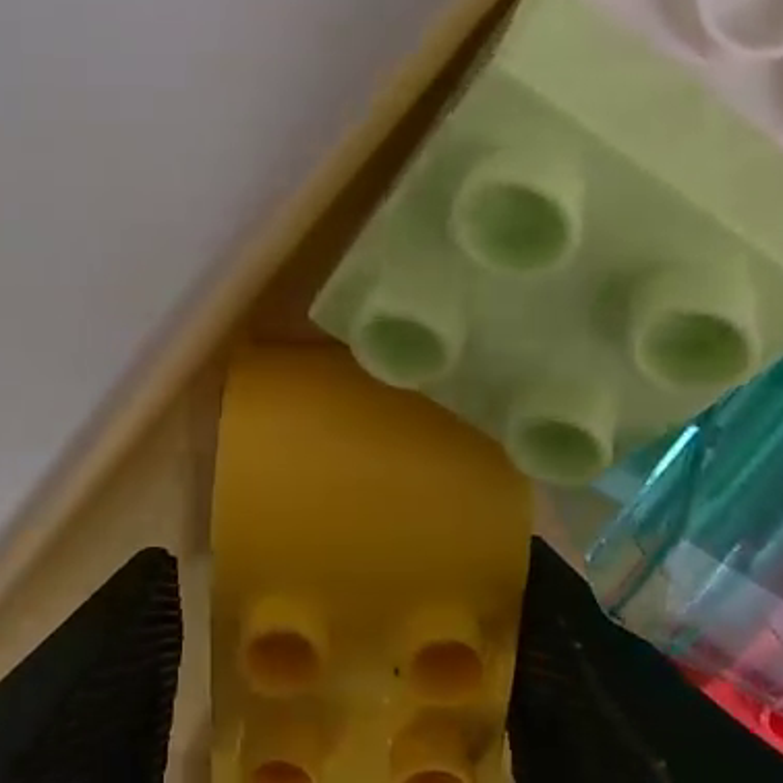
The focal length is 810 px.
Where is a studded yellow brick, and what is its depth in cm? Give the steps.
Pixel: (371, 502)
Opposite edges: (212, 564), (527, 564)
Apparent span = 527 − 212 = 315 px
Actual span ≈ 3.2 cm
Distance from the camera = focal length × actual span / apparent span = 810 × 3.2 / 315 = 8.2 cm
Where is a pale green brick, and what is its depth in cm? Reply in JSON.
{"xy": [589, 233], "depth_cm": 6.6}
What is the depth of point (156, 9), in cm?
9.2
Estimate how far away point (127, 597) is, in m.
0.077
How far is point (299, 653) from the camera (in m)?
0.081
